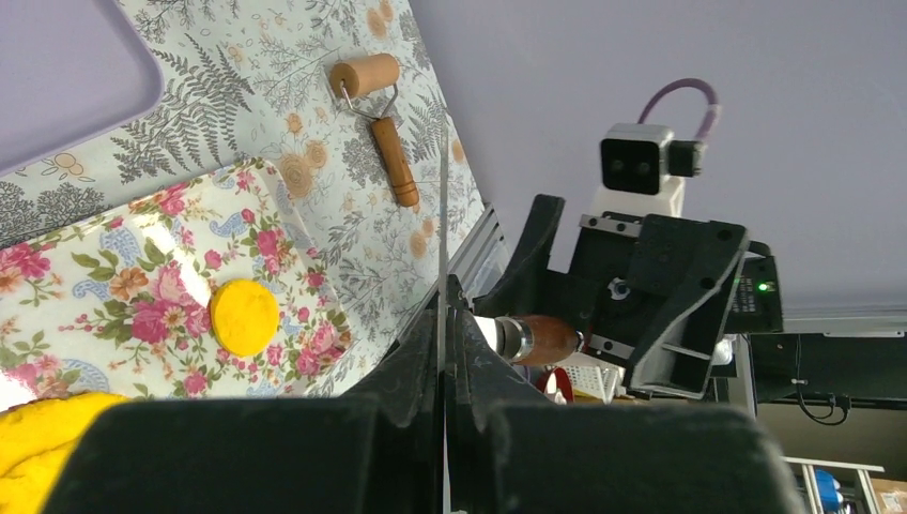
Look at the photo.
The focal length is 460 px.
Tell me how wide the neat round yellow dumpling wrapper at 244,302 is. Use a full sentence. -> The neat round yellow dumpling wrapper at 244,302 is approximately 5.9 cm in width.
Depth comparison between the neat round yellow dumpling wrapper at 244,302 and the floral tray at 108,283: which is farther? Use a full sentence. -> Of the pair the neat round yellow dumpling wrapper at 244,302 and the floral tray at 108,283, the one farther out is the neat round yellow dumpling wrapper.
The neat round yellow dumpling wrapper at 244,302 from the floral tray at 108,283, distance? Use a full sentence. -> distance from the neat round yellow dumpling wrapper at 244,302 to the floral tray at 108,283 is roughly 9.9 cm
